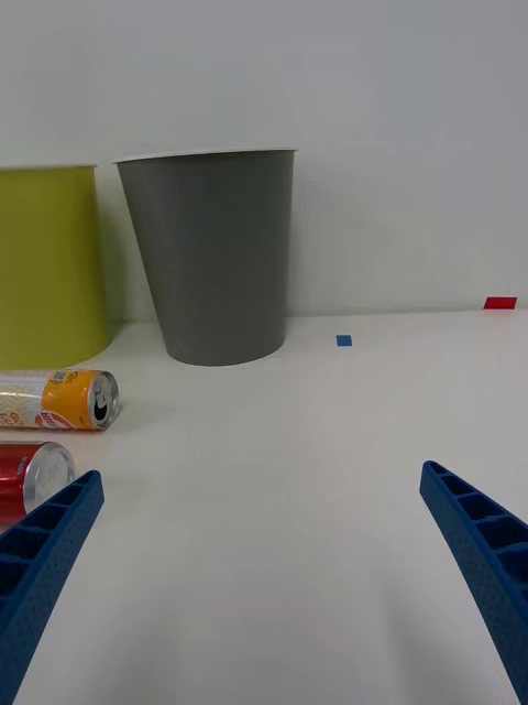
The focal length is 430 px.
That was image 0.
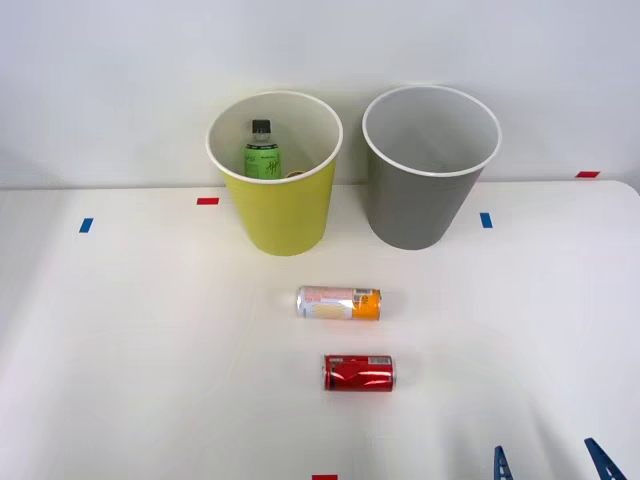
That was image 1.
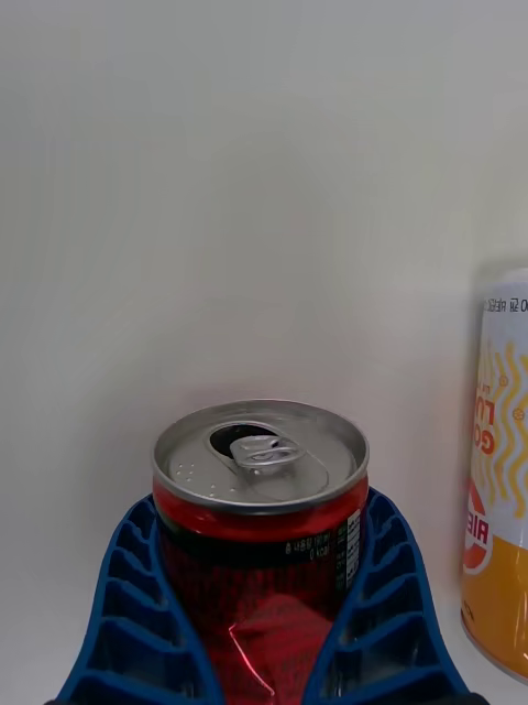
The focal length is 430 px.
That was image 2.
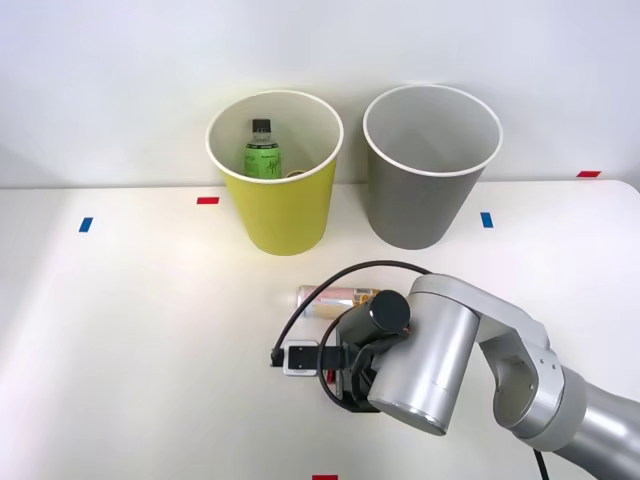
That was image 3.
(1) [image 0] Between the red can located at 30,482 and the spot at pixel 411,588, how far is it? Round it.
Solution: Measured point to point, the spot at pixel 411,588 and the red can located at 30,482 are 23 centimeters apart.
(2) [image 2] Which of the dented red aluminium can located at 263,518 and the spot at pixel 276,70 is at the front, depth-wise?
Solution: In the comparison between the dented red aluminium can located at 263,518 and the spot at pixel 276,70, the closer to the camera is the dented red aluminium can located at 263,518.
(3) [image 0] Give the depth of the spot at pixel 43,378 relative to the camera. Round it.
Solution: Along the camera's viewing axis, the spot at pixel 43,378 is 38 centimeters out.
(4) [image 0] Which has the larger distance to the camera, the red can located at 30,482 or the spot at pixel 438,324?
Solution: Of the red can located at 30,482 and the spot at pixel 438,324, the one sitting further away is the spot at pixel 438,324.
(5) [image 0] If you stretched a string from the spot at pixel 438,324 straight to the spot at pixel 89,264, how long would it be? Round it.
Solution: The distance separating the spot at pixel 438,324 and the spot at pixel 89,264 is roughly 46 centimeters.
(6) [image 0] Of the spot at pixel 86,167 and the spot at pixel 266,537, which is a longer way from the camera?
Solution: Of the spot at pixel 86,167 and the spot at pixel 266,537, the one sitting further away is the spot at pixel 86,167.
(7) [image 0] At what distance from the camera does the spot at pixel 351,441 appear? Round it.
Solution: The spot at pixel 351,441 is at a depth of 36 centimeters.
